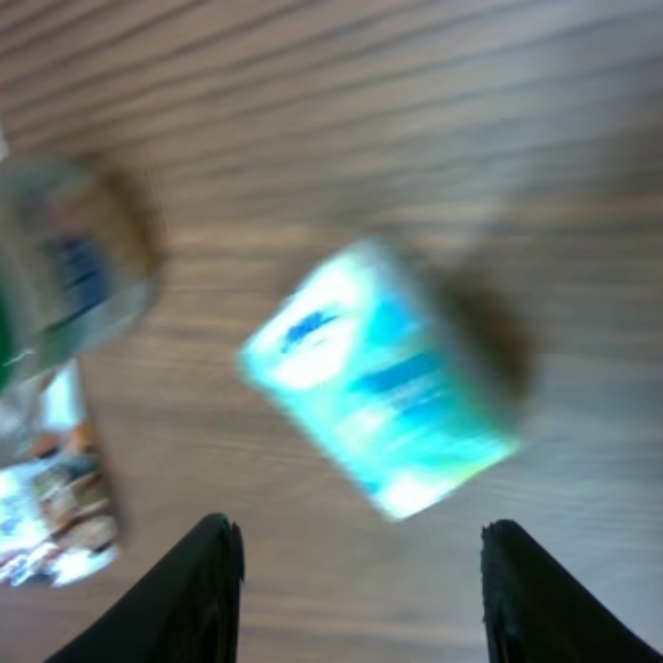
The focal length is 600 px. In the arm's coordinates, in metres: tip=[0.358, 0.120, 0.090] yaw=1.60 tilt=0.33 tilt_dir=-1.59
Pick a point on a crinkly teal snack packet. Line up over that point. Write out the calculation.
Crinkly teal snack packet: pixel (363, 358)
Where the gripper would land: (482, 321)
Offset right in the picture ~ -0.026 m
Offset up in the picture ~ -0.001 m
Picture right, in the arm's axes = (cos(yaw), sin(yaw)) = (cos(1.60), sin(1.60)) = (-0.029, 1.000)
Picture up, in the arm's axes = (-sin(yaw), cos(yaw)) = (-1.000, -0.029)
Move = offset right * picture right + offset up * picture up = -0.026 * (-0.029, 1.000) + (-0.001) * (-1.000, -0.029) = (0.002, -0.026) m
New position = tip + move = (0.358, 0.120) + (0.002, -0.026) = (0.360, 0.094) m
Length of the move = sqrt(0.002**2 + (-0.026)**2) = 0.026 m
Lined up to begin with (within 0.02 m)? 0.026 >= 0.02, so no
